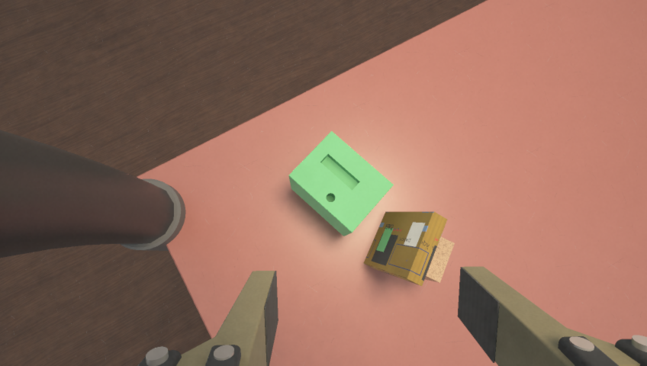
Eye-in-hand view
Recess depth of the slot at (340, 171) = 0.9 cm
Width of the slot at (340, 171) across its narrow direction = 1.4 cm
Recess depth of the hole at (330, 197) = 1.6 cm
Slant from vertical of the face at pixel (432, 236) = 74°
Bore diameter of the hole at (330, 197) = 1.0 cm
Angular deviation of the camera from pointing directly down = 13°
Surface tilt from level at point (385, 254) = 74°
